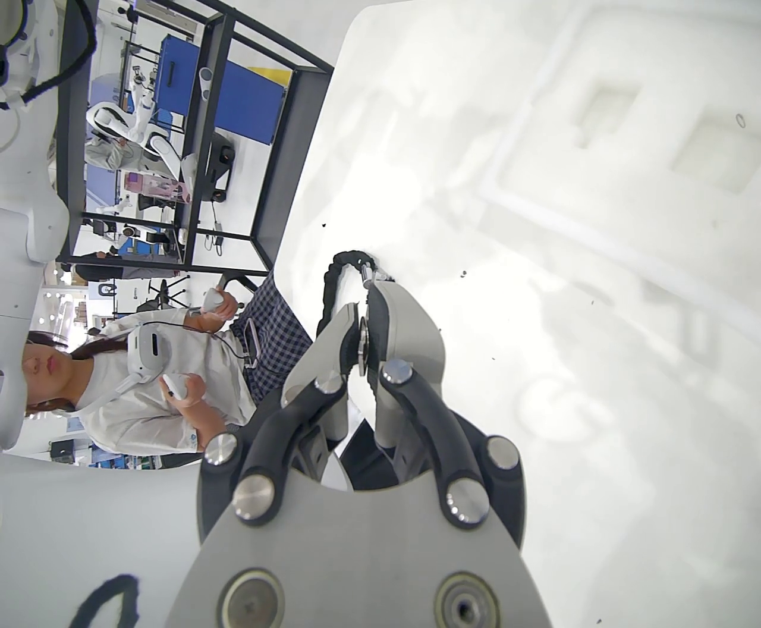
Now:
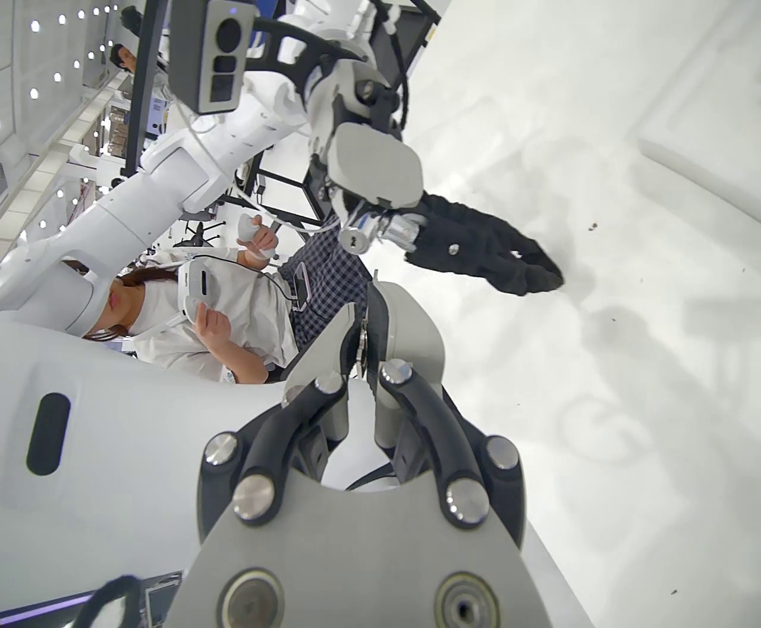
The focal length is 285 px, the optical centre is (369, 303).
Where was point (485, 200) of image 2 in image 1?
[384, 251]
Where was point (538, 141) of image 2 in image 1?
[417, 195]
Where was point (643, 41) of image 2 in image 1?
[487, 91]
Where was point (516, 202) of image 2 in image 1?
[408, 252]
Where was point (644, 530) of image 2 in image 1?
[563, 562]
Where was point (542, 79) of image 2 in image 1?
[412, 137]
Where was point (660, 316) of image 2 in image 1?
[535, 351]
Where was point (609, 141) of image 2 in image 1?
[470, 191]
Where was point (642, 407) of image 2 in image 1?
[537, 439]
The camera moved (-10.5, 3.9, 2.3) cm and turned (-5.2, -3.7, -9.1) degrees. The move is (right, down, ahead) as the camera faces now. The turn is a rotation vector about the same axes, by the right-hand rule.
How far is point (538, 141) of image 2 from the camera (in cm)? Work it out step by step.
Same point in image 1: (417, 195)
Lens distortion: too large to triangulate
Estimated depth ≈ 35.6 cm
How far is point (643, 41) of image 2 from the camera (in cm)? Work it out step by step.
Same point in image 1: (487, 91)
Lens distortion: too large to triangulate
Estimated depth ≈ 26.2 cm
